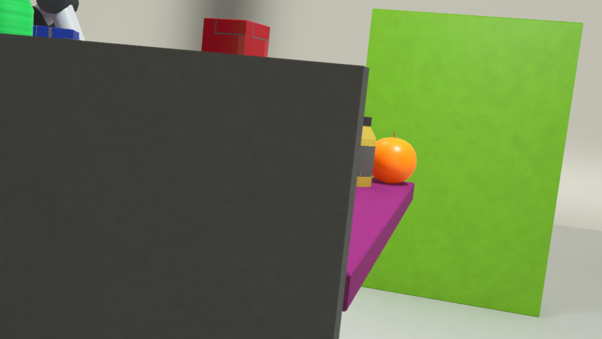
> Going by depth from the camera, is the spot at pixel column 222, row 36 the nearer one relative to the spot at pixel column 295, row 79?
A) Yes
B) No
B) No
> Going by depth from the camera, is the spot at pixel column 322, row 203 the nearer one relative to the spot at pixel column 37, row 34?
A) Yes
B) No
A) Yes
> Going by depth from the camera, is the spot at pixel column 414, row 155 the nearer one relative to the spot at pixel column 418, row 171?
A) Yes
B) No
A) Yes
> Distance of the spot at pixel column 151, row 75 from camera < 200 millimeters?
A) Yes
B) No
B) No
> What distance separates the spot at pixel column 151, row 75 from the spot at pixel column 322, row 203?
A) 69 millimeters
B) 125 millimeters
B) 125 millimeters
> Please determine how far apart the spot at pixel column 295, row 79 and the spot at pixel column 222, row 36 are.
A) 345 millimeters
B) 592 millimeters
B) 592 millimeters
